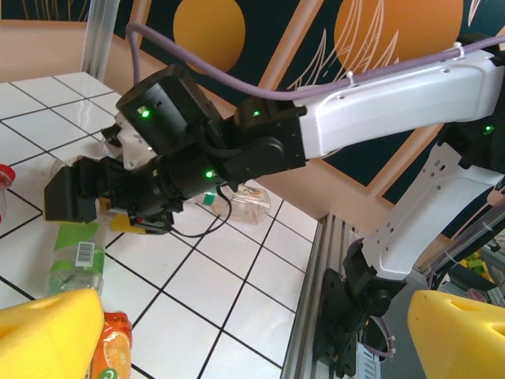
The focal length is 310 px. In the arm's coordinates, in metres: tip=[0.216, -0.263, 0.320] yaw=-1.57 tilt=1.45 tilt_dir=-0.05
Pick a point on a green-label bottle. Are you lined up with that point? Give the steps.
Green-label bottle: pixel (75, 256)
Going straight down, the gripper lands: below the image
Error right in the image: about -0.106 m
Error up in the image: about 0.189 m
Image right, in the arm's axes = (cos(yaw), sin(yaw)) = (cos(-1.57), sin(-1.57)) = (0.001, -1.000)
Image up, in the arm's axes = (-sin(yaw), cos(yaw)) = (1.000, 0.001)
Move = error right * image right + error up * image up = -0.106 * (0.001, -1.000) + 0.189 * (1.000, 0.001) = (0.189, 0.106) m
New position = tip + move = (0.216, -0.263) + (0.189, 0.106) = (0.405, -0.157) m
Distance to move = sqrt(0.189^2 + 0.106^2) = 0.217 m
Lined up (within 0.02 m)? 0.217 >= 0.02, so no
